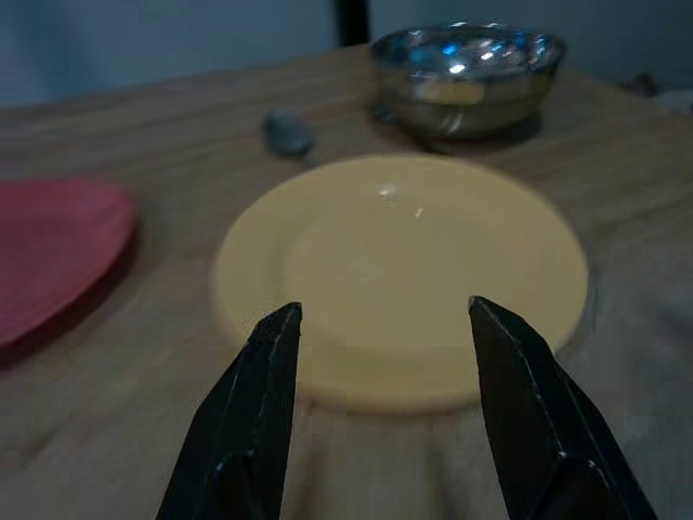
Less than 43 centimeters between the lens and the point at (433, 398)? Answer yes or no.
yes
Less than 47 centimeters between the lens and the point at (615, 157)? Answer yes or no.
yes
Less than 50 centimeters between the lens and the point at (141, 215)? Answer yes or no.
yes
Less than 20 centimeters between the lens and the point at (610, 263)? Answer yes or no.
no
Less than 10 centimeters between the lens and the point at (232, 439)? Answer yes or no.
yes
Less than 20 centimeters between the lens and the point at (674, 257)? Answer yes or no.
no
